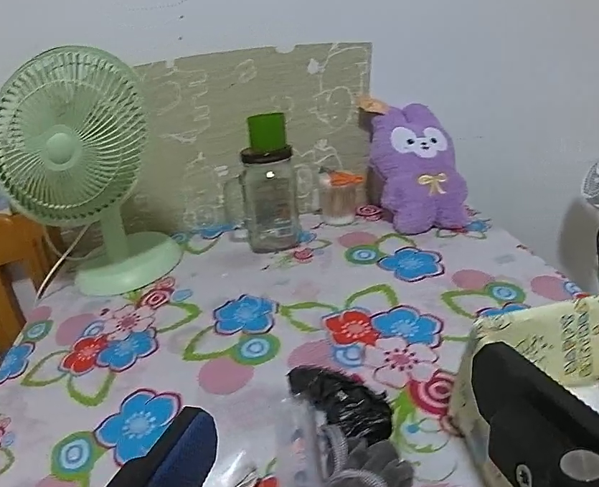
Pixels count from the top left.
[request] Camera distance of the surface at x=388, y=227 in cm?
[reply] approx. 67.4 cm
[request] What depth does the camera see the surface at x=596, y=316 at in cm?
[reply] approx. 26.7 cm
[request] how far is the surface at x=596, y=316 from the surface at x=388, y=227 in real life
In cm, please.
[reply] approx. 42.2 cm
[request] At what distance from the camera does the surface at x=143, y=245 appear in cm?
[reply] approx. 64.7 cm
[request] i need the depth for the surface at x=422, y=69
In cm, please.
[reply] approx. 69.7 cm
